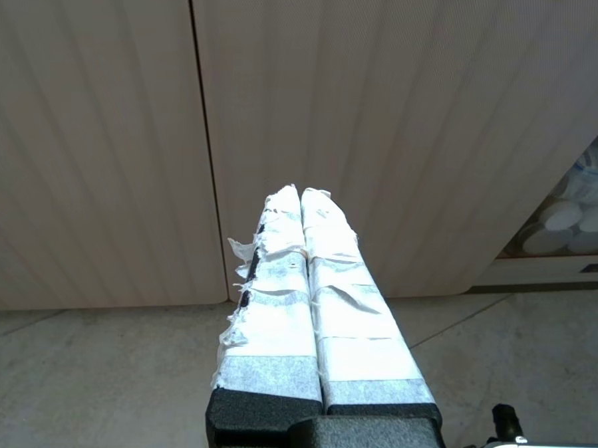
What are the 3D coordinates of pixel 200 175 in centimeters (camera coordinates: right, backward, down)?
(-11.2, -48.1, -5.5)

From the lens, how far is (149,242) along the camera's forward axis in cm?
58.2

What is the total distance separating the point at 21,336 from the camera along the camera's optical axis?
747 mm

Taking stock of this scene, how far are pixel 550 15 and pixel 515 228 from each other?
33.4 centimetres

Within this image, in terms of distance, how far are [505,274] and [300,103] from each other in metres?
0.581

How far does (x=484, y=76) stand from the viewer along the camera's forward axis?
413 millimetres

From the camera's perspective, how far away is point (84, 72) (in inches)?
14.19

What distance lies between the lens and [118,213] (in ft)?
1.708

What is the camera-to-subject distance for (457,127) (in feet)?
1.516

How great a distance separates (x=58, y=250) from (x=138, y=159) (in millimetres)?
230

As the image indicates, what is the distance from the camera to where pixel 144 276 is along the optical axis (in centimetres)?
65.3

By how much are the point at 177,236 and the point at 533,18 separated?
0.451 meters

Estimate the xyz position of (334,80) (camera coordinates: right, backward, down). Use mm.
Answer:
(31, -396, -130)

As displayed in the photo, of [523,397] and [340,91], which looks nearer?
[340,91]

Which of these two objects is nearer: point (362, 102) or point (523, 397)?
point (362, 102)

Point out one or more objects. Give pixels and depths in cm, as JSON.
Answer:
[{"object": "closed ribbed door", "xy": [368, 118], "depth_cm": 44.0}]

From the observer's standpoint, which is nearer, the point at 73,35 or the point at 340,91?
the point at 73,35

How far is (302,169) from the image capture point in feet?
1.608
